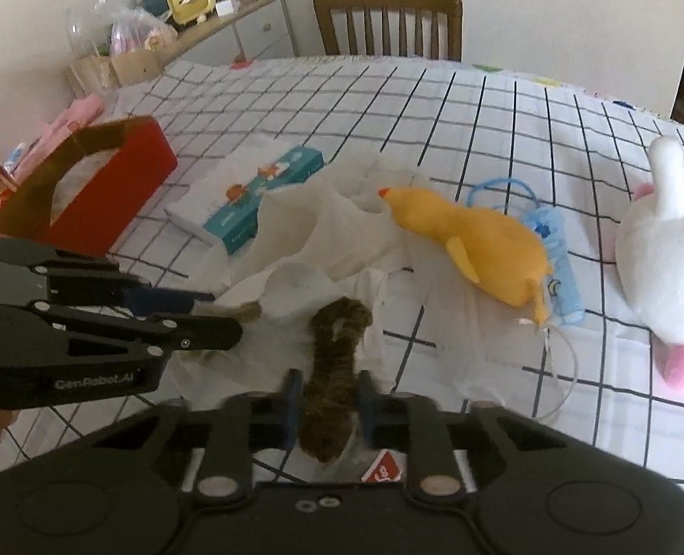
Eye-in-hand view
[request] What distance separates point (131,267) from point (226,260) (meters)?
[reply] Approximately 0.095 m.
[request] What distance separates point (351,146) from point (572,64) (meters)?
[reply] Approximately 0.987 m.
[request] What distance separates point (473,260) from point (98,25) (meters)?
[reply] Approximately 0.955 m.
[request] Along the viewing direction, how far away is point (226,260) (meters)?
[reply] Approximately 0.261 m.
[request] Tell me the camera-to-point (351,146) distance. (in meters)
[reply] Approximately 0.332 m.
